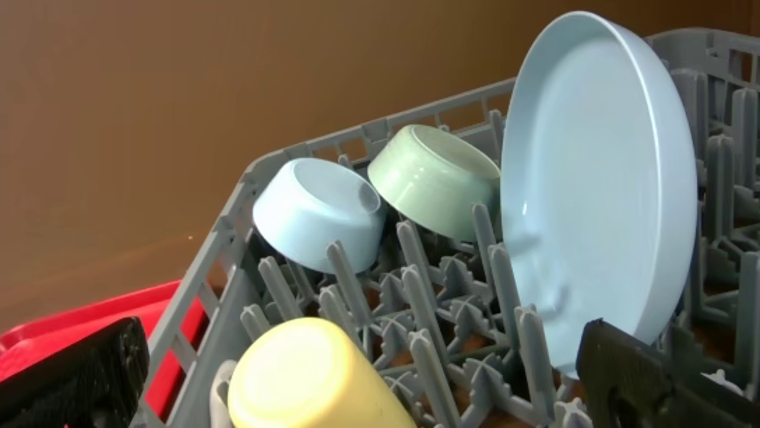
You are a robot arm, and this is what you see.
| fingertip-to-cup seen at <305, 379> displacement | 0.9 in to the left, 3.3 in down and 2.5 in forward. |
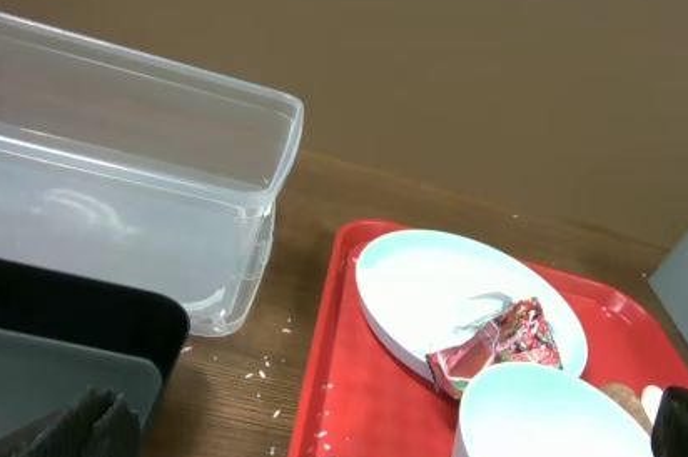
| fingertip-to-blue bowl seen at <553, 447> displacement | 3.6 in to the right, 6.9 in down and 5.8 in forward. |
